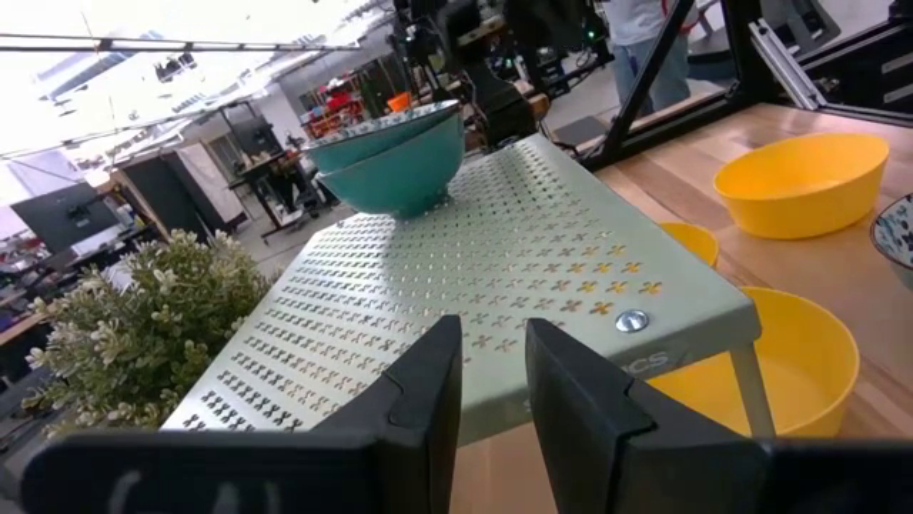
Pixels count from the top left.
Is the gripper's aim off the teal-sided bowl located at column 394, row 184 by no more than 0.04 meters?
No.

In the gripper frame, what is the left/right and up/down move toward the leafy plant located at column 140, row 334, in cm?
Left: 23.1 centimeters, down: 10.0 centimeters.

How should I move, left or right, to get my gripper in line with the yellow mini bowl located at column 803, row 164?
Right.

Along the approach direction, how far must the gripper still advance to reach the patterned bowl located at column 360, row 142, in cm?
Around 20.7 centimeters.

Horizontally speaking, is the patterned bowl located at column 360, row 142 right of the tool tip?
No.

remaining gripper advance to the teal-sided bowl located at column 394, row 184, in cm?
Around 21.2 centimeters.

